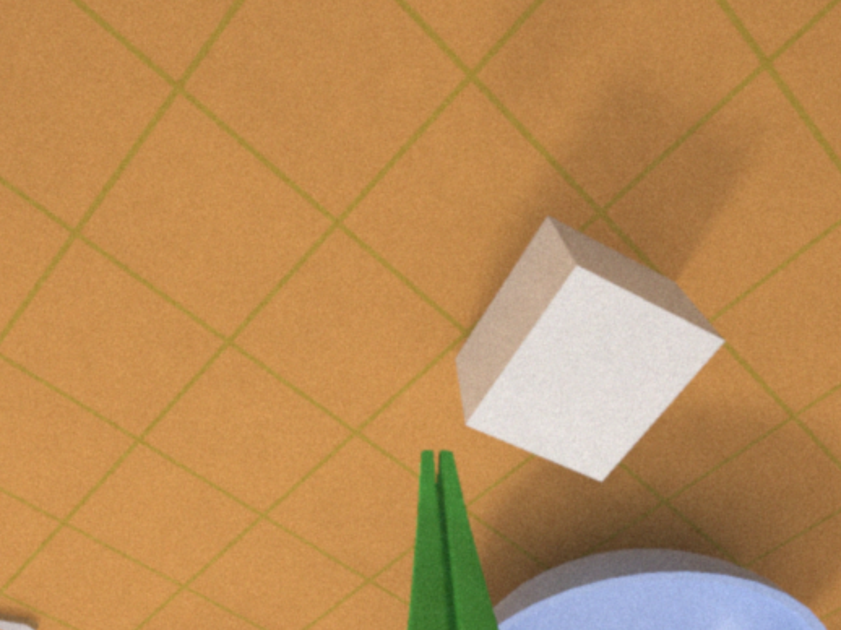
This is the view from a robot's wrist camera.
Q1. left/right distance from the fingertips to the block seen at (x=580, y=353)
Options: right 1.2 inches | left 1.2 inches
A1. right 1.2 inches

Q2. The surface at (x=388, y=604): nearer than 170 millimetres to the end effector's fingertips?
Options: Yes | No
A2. Yes

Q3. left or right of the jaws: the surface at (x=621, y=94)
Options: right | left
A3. right

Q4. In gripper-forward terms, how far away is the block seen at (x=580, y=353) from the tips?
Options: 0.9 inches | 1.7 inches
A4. 0.9 inches

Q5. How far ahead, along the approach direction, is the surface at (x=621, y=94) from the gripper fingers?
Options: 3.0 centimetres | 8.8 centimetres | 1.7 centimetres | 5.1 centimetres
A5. 5.1 centimetres

